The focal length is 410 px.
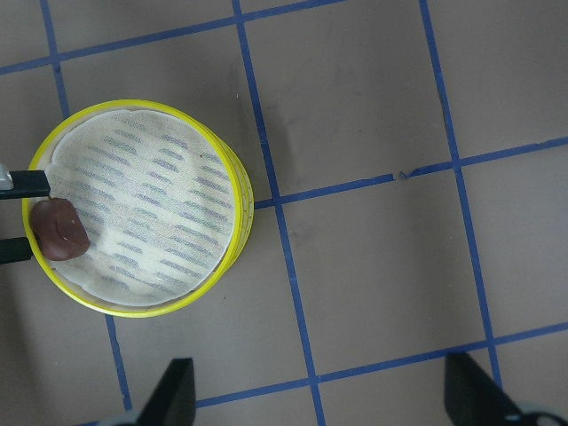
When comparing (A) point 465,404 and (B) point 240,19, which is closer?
(A) point 465,404

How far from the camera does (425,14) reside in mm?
524

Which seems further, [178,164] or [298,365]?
[298,365]

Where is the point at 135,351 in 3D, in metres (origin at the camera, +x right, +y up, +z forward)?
(-0.200, -0.183, 0.533)

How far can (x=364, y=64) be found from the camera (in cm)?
52.6

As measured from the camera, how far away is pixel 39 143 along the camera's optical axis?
1.723 feet

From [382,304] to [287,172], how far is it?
21.1cm

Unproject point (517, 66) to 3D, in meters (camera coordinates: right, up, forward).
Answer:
(0.295, 0.186, 0.526)

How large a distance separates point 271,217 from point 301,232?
0.143ft

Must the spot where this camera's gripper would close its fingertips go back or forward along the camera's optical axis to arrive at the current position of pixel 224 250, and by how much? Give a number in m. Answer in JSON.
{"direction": "forward", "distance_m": 0.280}

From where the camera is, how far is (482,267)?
534 millimetres

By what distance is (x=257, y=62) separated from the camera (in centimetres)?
52.5

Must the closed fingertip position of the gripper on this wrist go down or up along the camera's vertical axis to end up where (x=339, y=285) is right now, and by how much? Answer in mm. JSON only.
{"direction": "down", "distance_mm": 38}

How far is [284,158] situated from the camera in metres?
0.53

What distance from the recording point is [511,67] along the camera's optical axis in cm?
52.6

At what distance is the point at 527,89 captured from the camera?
0.53 metres

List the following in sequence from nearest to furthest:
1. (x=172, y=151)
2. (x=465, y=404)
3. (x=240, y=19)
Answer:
(x=465, y=404)
(x=172, y=151)
(x=240, y=19)

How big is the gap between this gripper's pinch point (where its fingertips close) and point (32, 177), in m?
0.28

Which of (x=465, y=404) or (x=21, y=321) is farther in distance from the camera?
(x=21, y=321)

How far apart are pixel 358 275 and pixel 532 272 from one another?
0.744 feet

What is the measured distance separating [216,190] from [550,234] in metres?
0.43

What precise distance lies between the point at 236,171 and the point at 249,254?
143 mm

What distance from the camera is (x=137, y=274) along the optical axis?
0.44 meters

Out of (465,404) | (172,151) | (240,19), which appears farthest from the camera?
(240,19)

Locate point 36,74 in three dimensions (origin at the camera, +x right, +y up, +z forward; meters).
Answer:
(-0.324, 0.175, 0.523)

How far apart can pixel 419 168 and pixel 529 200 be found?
0.15 m

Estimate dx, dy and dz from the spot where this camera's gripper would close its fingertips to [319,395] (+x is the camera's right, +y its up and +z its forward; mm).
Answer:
(29, -182, 377)
